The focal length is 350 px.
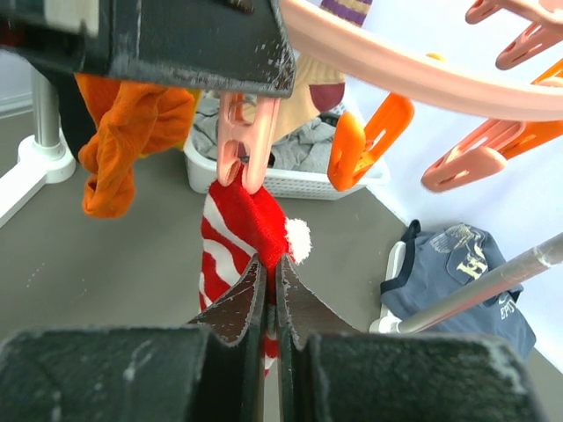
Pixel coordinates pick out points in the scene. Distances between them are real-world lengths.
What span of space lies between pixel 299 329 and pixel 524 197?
658 millimetres

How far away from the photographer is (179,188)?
1.641 ft

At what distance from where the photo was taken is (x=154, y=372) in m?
0.031

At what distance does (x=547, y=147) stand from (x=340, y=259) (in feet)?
1.207

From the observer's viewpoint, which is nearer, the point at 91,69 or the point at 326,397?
the point at 326,397

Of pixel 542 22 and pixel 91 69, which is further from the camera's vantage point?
pixel 542 22

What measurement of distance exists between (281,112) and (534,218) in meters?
0.479

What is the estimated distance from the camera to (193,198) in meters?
0.500

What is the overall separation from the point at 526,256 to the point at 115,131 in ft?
1.221

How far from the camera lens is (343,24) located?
0.113 metres

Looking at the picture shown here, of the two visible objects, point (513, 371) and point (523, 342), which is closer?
point (513, 371)

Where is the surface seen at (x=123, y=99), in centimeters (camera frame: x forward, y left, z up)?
(18.3, 8.4, 6.1)

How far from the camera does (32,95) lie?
350 millimetres

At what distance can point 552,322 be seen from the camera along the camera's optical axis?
25.73 inches

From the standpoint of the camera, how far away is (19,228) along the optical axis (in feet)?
1.230

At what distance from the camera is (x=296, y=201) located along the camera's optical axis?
0.593 metres

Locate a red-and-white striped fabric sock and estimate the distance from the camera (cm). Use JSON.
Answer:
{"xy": [242, 232], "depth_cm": 14.8}

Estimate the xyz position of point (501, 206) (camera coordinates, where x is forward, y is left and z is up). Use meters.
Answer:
(0.610, -0.394, 0.014)
